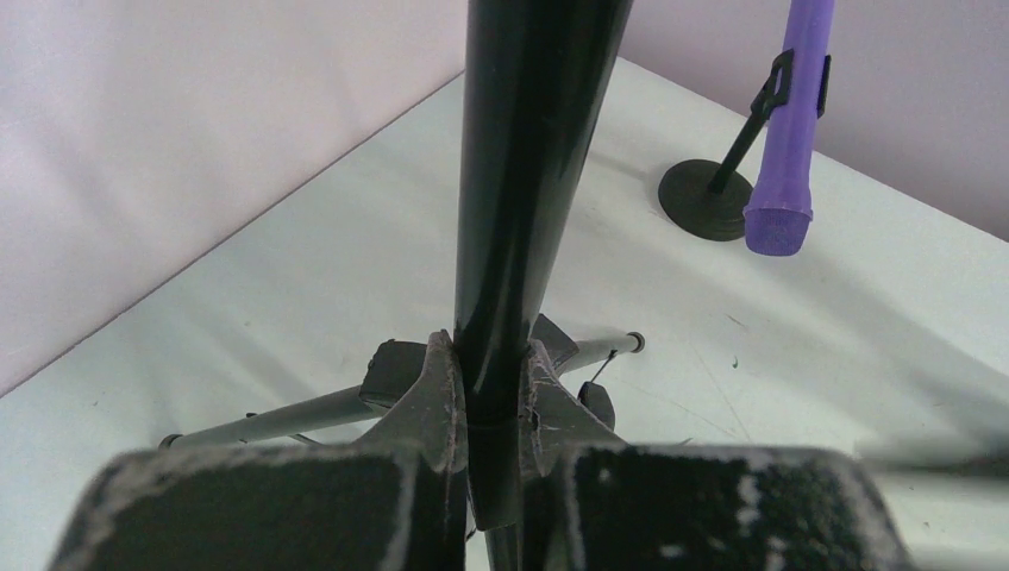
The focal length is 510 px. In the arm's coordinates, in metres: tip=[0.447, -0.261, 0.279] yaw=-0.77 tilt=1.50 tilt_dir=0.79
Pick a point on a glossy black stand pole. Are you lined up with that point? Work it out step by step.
Glossy black stand pole: at (525, 179)
Where the gripper would land if it went straight down: (471, 525)
Error right in the image: about -0.004 m
Error up in the image: about -0.020 m (as if seen from straight overhead; perspective puts the point's pixel above the landing spot)
Image right, in the arm's axes = (cos(yaw), sin(yaw)) = (cos(-0.77), sin(-0.77)) = (0.718, -0.696)
Image up, in the arm's axes = (-sin(yaw), cos(yaw)) = (0.696, 0.718)
Move = error right * image right + error up * image up = -0.004 * (0.718, -0.696) + (-0.020) * (0.696, 0.718) = (-0.017, -0.012) m
Goal = tip + move = (0.447, -0.261) + (-0.017, -0.012) = (0.430, -0.273) m
Length of the move = sqrt((-0.017)^2 + (-0.012)^2) = 0.021 m
Lined up (within 0.02 m)? 0.021 >= 0.02, so no
